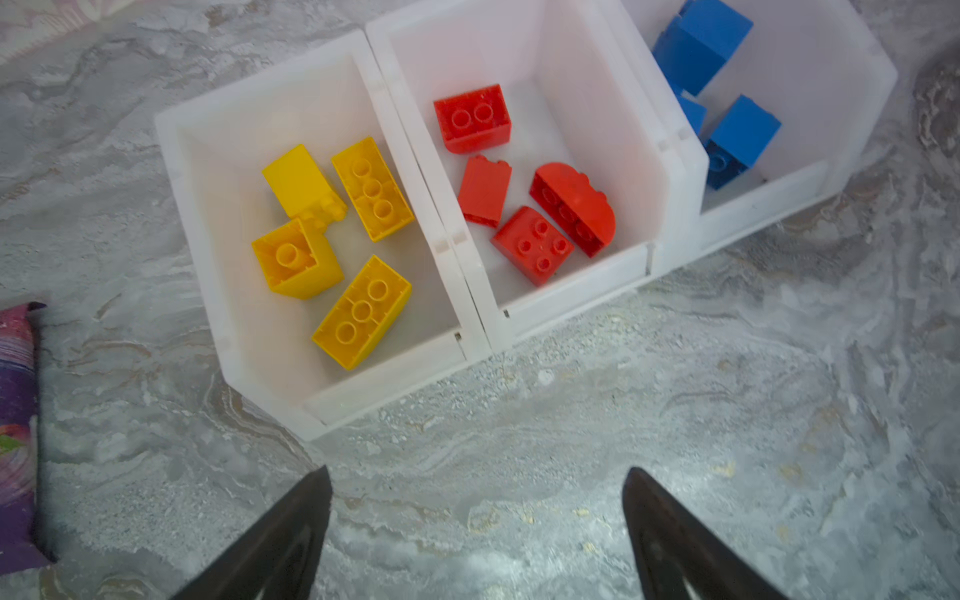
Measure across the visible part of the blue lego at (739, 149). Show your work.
Physical size ≈ 3.2 cm
Opposite edges: (713, 131), (756, 161)
Size in pixels = √((756 - 713)² + (161 - 131)²) = 52 px
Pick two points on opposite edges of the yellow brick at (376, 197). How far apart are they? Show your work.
Physical size ≈ 6.3 cm
Opposite edges: (350, 147), (394, 232)
Size in pixels = √((394 - 350)² + (232 - 147)²) = 96 px
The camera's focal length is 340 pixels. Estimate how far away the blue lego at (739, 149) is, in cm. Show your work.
Depth = focal length × physical size / size in pixels = 340 × 3.2 / 52 = 20.9 cm
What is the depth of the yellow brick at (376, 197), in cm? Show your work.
Depth = focal length × physical size / size in pixels = 340 × 6.3 / 96 = 22.3 cm
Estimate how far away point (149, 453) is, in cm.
23.1
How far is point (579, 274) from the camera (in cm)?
19.5
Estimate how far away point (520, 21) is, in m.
0.210
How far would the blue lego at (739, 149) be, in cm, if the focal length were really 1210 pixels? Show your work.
Depth = focal length × physical size / size in pixels = 1210 × 3.2 / 52 = 74.5 cm
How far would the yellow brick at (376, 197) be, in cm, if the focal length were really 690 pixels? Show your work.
Depth = focal length × physical size / size in pixels = 690 × 6.3 / 96 = 45.3 cm
